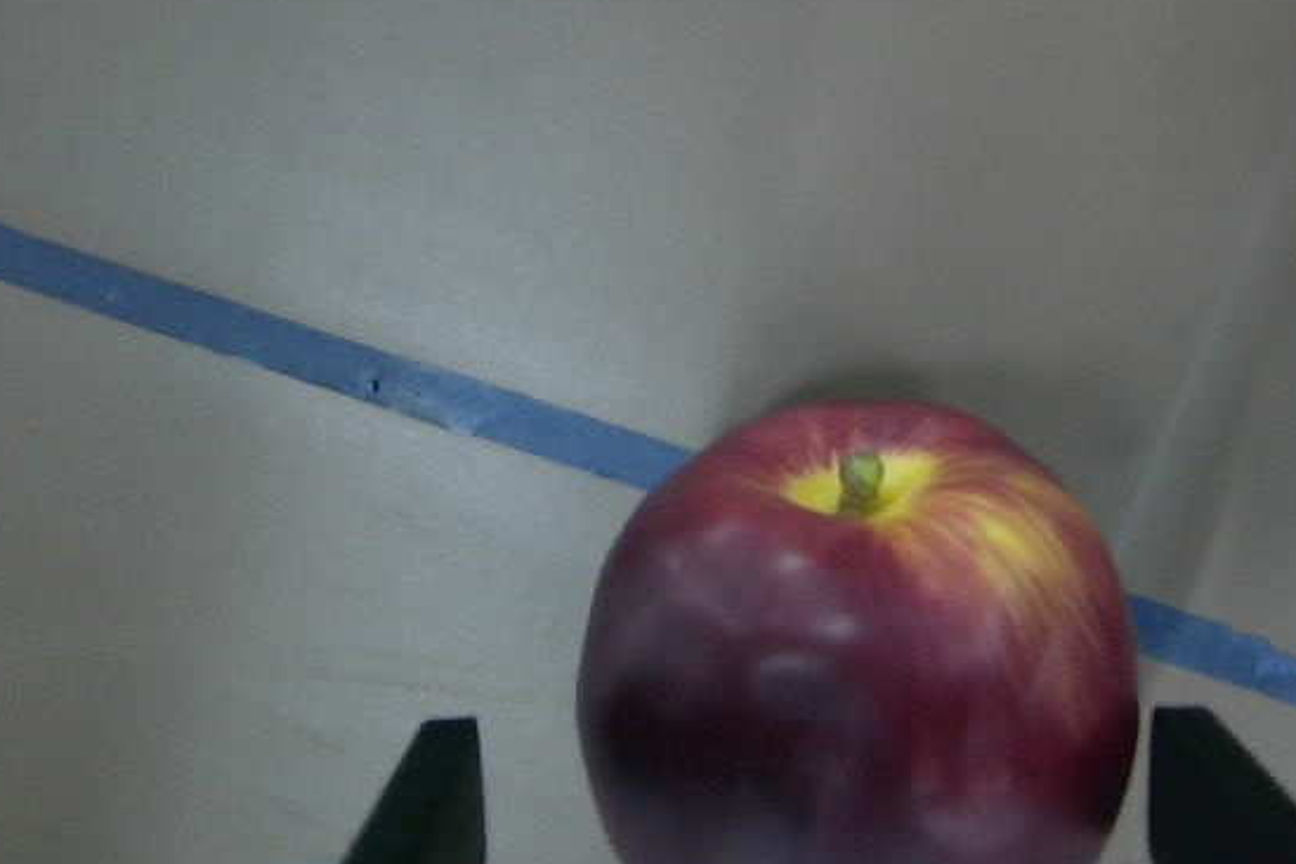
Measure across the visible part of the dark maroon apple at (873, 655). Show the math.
Physical size ~ 7.6 cm
Edge pixels: (584, 655), (1134, 655)
Size in the image = 1134 - 584 = 550 px
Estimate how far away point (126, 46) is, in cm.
18.9
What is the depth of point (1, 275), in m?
0.199
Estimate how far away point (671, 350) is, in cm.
18.9
